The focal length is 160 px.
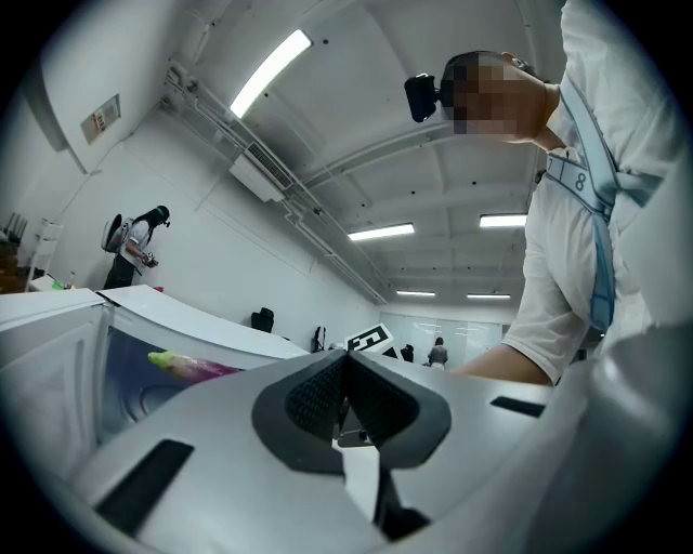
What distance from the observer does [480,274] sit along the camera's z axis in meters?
4.175

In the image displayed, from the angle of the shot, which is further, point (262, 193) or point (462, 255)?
point (462, 255)

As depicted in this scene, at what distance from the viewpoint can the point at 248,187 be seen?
2.438 m

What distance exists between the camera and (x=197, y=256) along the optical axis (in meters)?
2.035

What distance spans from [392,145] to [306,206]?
1.914 metres

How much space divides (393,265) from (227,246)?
15.577 ft

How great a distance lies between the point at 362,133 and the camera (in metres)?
1.809

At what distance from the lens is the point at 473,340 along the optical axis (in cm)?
437.8

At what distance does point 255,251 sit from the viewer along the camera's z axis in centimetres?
282.7

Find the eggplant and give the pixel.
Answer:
(194, 366)

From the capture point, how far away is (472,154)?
1674mm

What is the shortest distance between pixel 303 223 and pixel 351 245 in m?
1.779

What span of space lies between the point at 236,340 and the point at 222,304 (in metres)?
2.811

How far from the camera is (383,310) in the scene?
632.9cm

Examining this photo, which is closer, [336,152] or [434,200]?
[336,152]

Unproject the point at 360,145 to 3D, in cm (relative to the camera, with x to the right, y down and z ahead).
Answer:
(19.9, -185.0, 198.0)

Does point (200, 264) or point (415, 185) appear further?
point (415, 185)

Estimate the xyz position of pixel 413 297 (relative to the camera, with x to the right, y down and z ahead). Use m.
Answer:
(2.559, 0.856, 5.970)
